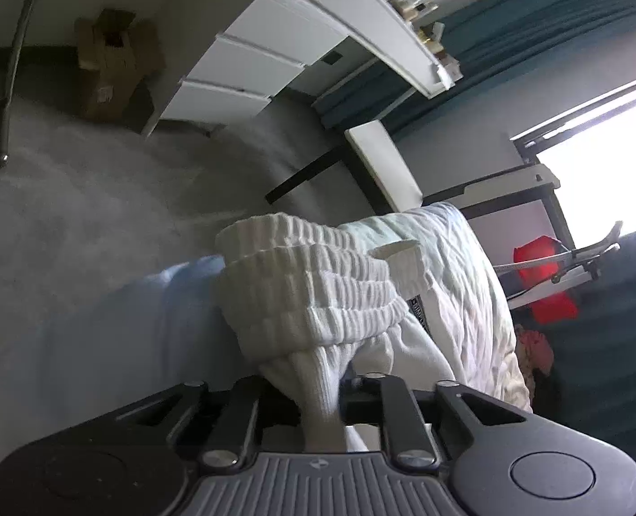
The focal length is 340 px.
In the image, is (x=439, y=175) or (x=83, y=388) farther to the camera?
(x=439, y=175)

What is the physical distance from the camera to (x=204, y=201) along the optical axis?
1.04 m

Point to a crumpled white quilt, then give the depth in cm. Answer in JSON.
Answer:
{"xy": [465, 273], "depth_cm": 49.6}

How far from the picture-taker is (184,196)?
3.234 feet

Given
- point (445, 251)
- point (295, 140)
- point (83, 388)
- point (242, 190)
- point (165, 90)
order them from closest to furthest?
point (83, 388) → point (445, 251) → point (165, 90) → point (242, 190) → point (295, 140)

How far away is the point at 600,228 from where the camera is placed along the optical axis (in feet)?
4.10

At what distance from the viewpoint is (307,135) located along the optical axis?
1.67m

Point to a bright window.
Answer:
(609, 156)

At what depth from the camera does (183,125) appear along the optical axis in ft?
3.54

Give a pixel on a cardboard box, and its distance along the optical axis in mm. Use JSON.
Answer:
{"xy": [110, 71], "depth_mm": 680}

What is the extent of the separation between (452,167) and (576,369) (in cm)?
126.9

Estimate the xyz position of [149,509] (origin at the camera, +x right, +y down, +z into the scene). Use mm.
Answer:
(-29, 41, 39)

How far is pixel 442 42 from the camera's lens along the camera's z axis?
4.676 feet

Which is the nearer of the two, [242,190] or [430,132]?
[242,190]

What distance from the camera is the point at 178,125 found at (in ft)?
3.49

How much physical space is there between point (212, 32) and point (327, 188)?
3.321 feet

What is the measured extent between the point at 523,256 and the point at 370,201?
27.86 inches

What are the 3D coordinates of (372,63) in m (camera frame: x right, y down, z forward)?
(0.290, -1.059, 1.570)

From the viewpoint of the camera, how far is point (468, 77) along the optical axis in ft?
4.72

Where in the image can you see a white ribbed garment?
[317,291]

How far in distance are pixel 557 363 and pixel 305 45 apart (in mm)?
1788
